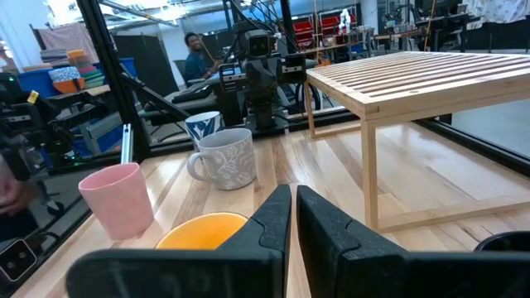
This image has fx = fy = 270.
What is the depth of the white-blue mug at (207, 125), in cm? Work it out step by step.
Real size ≈ 8.6 cm
Edge pixels: (189, 135), (222, 119)
Size in the image = √((222 - 189)² + (135 - 119)²) = 37 px
Depth = focal length × real size / size in the image = 270 × 8.6 / 37 = 62.8 cm
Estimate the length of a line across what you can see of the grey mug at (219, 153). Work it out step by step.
Real size ≈ 11.2 cm
Edge pixels: (217, 133), (224, 188)
Size in the image = √((224 - 217)² + (188 - 133)²) = 55 px
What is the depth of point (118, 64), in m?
0.686
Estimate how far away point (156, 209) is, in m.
0.494
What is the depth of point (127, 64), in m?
2.944
